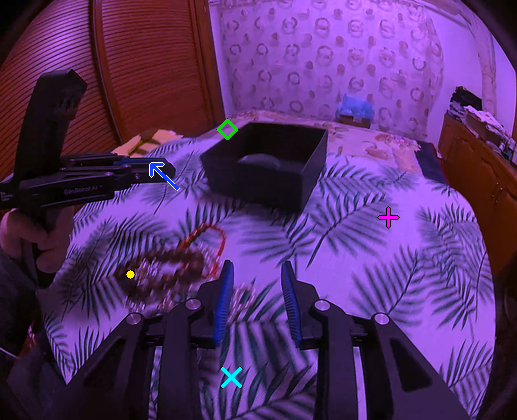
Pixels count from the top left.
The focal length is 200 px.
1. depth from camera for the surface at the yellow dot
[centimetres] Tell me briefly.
I'd say 15.4 centimetres.
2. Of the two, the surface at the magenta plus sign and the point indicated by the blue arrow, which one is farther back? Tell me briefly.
The surface at the magenta plus sign is further.
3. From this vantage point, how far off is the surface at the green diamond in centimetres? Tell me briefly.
Around 113.7 centimetres.
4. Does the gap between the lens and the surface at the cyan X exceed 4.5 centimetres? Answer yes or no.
yes
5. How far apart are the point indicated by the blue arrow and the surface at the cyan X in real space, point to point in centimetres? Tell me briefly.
It's about 18.6 centimetres.
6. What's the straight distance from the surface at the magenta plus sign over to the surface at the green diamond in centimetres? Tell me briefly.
113.8 centimetres or so.
